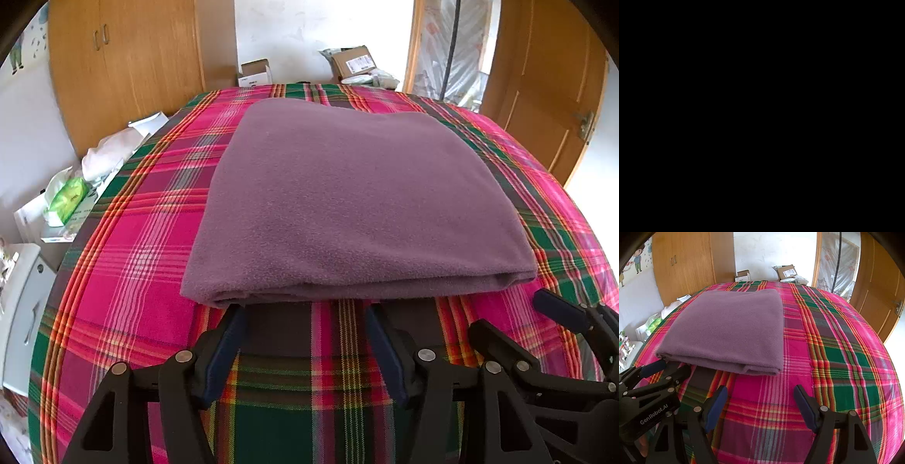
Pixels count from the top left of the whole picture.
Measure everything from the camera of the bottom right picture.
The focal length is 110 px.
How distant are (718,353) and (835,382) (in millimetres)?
155

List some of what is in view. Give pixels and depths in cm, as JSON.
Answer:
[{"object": "plaid bedspread", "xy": [842, 357], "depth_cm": 14.8}]

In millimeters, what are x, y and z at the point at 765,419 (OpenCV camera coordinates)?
(5, 65, 100)

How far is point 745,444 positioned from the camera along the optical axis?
8.3 cm

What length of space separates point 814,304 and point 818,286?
4.903 ft

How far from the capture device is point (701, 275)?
24.58 inches

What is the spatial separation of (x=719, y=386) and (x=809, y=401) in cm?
8.6

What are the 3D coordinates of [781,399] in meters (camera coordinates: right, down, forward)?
(0.023, 0.048, 0.113)

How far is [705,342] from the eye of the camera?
0.126 m

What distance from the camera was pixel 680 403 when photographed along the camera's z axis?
0.105 m

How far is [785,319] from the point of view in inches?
8.36

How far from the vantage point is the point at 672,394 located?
74 mm

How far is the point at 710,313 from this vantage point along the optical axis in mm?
155

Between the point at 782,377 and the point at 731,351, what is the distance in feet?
0.221

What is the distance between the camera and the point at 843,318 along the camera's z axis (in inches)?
9.25

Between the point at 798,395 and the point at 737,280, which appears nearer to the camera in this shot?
the point at 798,395

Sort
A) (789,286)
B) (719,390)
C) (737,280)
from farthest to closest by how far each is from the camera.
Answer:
(737,280) → (789,286) → (719,390)

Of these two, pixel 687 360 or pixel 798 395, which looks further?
pixel 687 360
